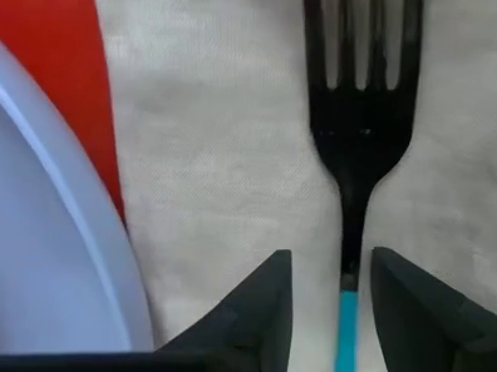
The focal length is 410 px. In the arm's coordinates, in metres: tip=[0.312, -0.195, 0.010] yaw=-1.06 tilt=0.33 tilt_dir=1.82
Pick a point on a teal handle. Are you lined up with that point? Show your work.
Teal handle: pixel (345, 357)
Where the gripper would land: (331, 257)
Error right in the picture ≈ 0.005 m
Error up in the picture ≈ -0.032 m
Picture right, in the arm's axes = (cos(yaw), sin(yaw)) = (cos(-1.06), sin(-1.06)) = (0.489, -0.872)
Picture up, in the arm's axes = (-sin(yaw), cos(yaw)) = (0.872, 0.489)
Move = error right × picture right + error up × picture up = 0.005 × (0.489, -0.872) + (-0.032) × (0.872, 0.489) = (-0.025, -0.020) m
Goal = tip + move = (0.312, -0.195) + (-0.025, -0.020) = (0.287, -0.215) m
Distance to move = √((-0.025)² + (-0.020)²) = 0.032 m
Lined up (within 0.02 m)? 0.032 ≥ 0.02, so no
